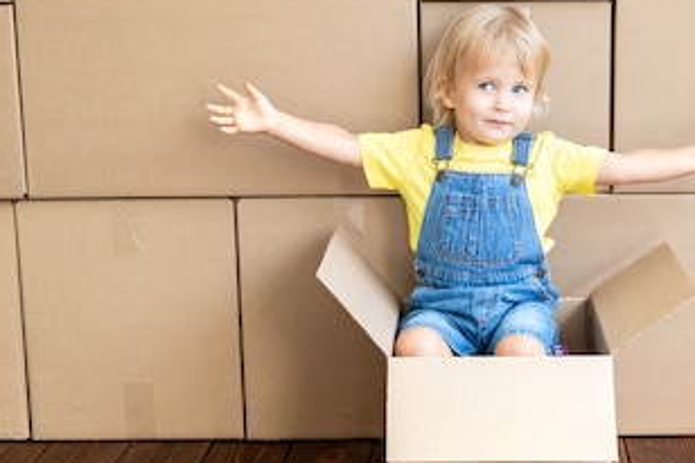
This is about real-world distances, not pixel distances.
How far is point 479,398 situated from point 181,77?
30.9 inches

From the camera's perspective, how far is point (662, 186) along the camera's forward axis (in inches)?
77.0

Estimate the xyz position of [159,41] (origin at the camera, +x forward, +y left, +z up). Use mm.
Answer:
(2001, 318, 323)

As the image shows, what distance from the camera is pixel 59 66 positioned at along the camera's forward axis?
203 cm

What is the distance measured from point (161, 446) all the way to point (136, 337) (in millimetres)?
202

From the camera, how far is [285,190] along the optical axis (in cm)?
203

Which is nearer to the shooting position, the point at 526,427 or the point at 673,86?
the point at 526,427

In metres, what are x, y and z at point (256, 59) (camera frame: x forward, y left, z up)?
(1.99, 0.15, 0.29)

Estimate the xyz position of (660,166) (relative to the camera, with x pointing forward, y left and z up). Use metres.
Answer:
(1.83, -0.51, 0.11)

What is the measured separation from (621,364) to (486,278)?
34 cm

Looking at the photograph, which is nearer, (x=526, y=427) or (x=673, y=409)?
(x=526, y=427)

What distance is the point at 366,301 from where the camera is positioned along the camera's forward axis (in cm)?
184

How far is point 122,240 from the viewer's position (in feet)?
6.85

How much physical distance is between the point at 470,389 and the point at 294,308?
0.52 meters

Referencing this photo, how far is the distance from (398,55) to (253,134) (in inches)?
11.1

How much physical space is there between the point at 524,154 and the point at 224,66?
21.3 inches

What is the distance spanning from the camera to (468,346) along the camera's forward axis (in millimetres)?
1873

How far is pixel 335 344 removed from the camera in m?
2.08

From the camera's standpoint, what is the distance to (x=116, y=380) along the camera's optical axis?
214 centimetres

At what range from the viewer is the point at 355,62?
1.97 metres
